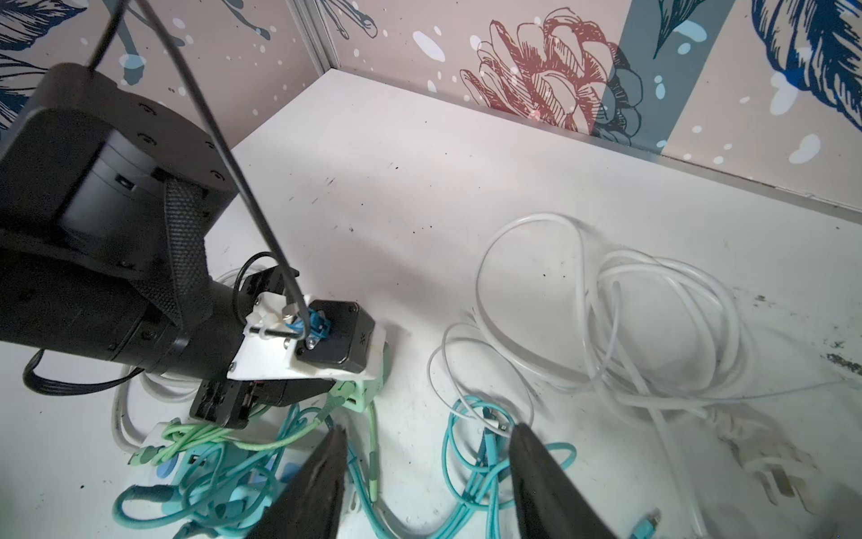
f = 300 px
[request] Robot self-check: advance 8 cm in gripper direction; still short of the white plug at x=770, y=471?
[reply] no
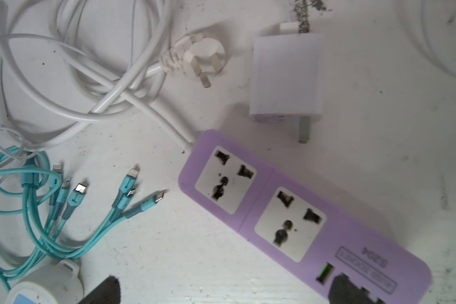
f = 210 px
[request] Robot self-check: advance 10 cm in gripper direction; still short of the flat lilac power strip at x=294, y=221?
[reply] no
